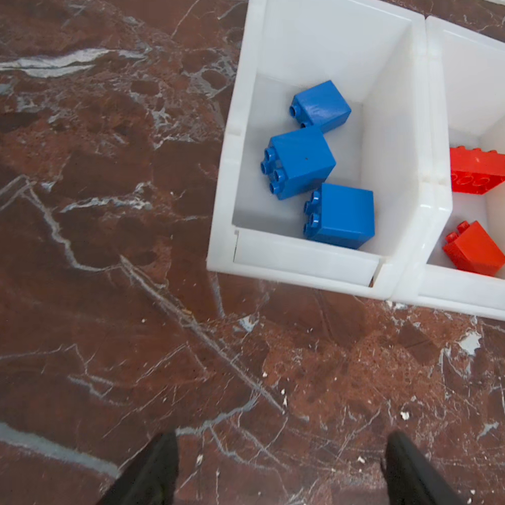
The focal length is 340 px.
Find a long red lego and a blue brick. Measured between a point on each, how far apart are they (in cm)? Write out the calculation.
Long red lego: at (480, 170), depth ~ 27.2 cm
Blue brick: at (338, 208), depth ~ 23.1 cm
Difference in the image plane ~ 12.4 cm
Depth difference = 27.2 - 23.1 = 4.1 cm
Total distance = sqrt(difference in the image plane**2 + depth difference**2) = sqrt(12.4**2 + 4.1**2) = 13.1 cm
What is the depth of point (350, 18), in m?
0.238
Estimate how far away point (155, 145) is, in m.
0.252
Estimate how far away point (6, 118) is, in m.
0.232
